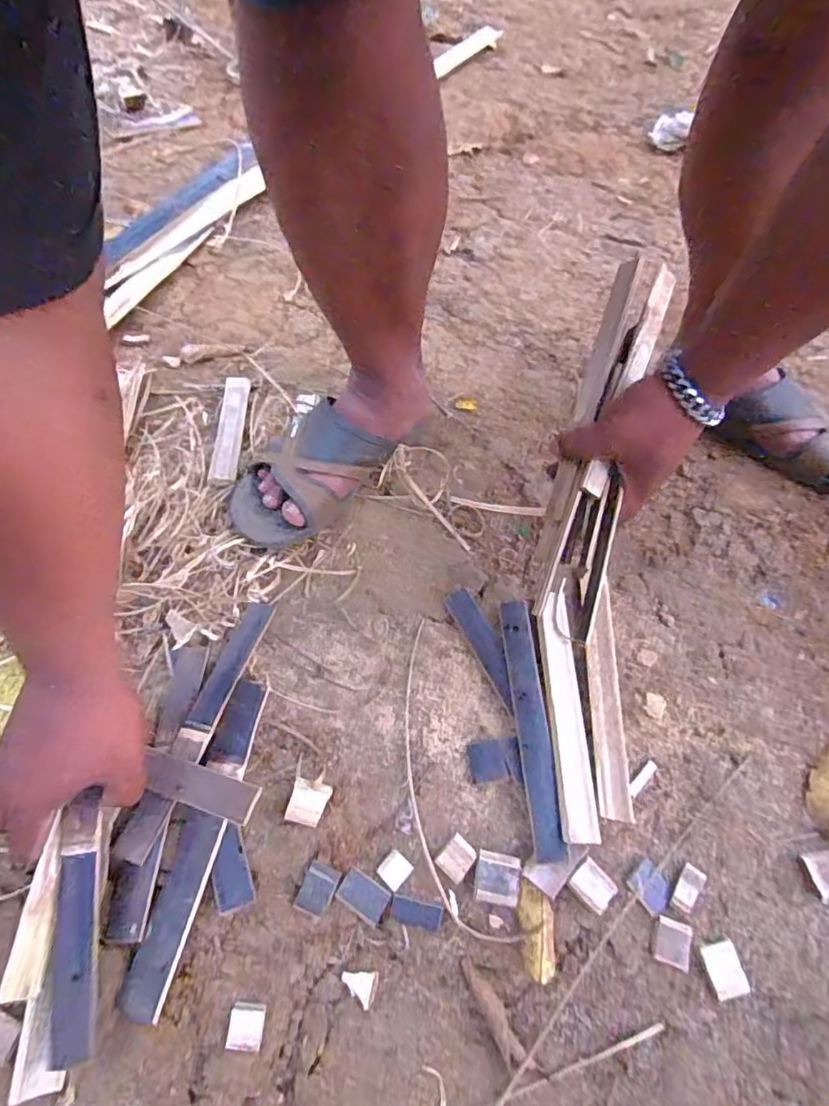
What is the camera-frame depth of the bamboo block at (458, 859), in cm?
41.7
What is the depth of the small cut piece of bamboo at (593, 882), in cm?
40.1
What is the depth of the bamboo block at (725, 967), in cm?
39.2
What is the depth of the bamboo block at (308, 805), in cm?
43.1
